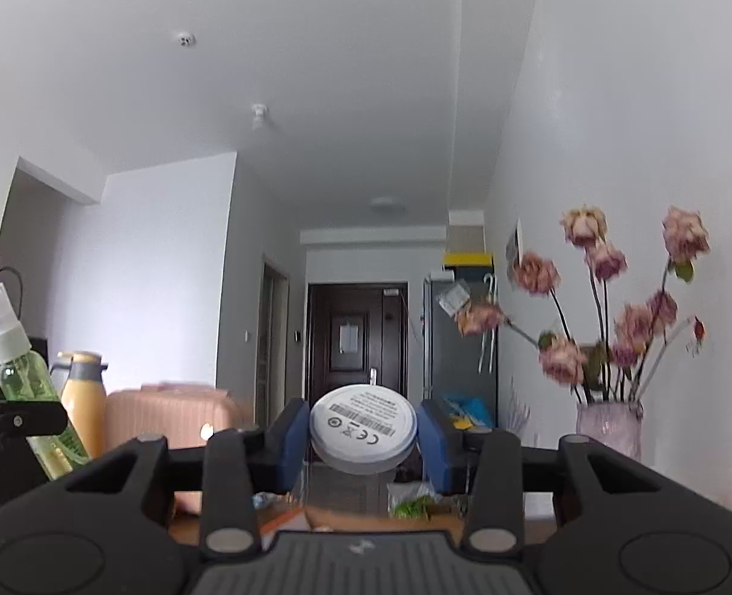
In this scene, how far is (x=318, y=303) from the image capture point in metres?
5.203

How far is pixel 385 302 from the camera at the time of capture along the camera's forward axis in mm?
5109

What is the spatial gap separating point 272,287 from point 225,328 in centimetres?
131.4

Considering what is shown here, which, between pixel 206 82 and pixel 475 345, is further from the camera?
pixel 475 345

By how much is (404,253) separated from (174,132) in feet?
9.793

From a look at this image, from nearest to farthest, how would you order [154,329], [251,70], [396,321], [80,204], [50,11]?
[50,11]
[251,70]
[154,329]
[80,204]
[396,321]

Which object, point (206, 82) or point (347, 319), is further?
point (347, 319)

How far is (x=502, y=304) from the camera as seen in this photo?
9.907 feet

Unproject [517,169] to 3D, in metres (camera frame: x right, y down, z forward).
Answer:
(0.854, -0.721, 2.360)

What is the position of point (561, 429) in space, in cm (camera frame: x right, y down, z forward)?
(75.6, 50.6, 156.3)

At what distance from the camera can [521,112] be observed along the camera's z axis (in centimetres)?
211.5

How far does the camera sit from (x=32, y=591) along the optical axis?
0.114 feet

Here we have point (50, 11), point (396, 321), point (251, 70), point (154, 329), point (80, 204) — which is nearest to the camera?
point (50, 11)

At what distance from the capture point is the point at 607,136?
1071 millimetres

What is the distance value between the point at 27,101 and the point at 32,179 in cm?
138.4

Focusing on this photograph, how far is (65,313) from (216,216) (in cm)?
162.0

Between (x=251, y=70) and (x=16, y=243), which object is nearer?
(x=251, y=70)

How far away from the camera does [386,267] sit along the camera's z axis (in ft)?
16.935

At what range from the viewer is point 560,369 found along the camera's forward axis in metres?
0.580

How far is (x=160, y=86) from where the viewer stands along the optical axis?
7.645ft

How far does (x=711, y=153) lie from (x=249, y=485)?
858 millimetres

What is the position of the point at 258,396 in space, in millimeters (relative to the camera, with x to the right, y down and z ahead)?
(-964, 887, 3869)

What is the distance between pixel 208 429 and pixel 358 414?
70.3cm
